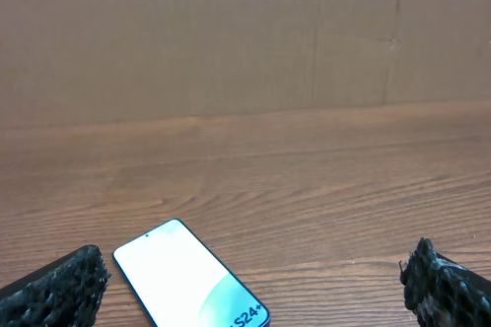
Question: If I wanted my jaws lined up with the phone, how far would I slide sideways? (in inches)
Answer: Left: 2.3 inches

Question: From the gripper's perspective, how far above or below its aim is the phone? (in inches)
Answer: Down: 6.1 inches

